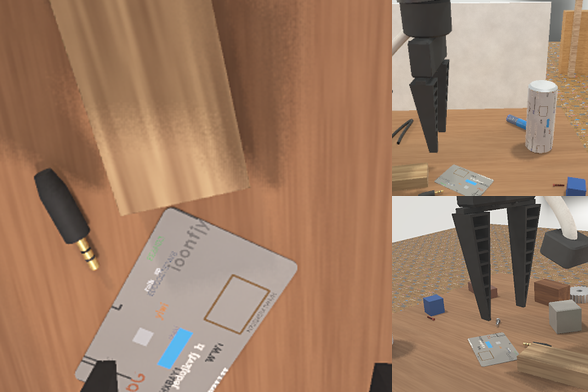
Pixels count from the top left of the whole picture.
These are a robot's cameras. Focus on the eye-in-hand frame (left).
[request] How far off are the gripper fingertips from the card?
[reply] 7.8 centimetres
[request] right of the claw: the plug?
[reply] No
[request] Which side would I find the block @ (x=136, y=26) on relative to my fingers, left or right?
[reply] Left
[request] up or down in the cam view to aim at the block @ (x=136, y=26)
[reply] Up
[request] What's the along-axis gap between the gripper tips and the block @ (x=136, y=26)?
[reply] 4.8 centimetres
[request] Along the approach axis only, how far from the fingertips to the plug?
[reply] 5.8 centimetres
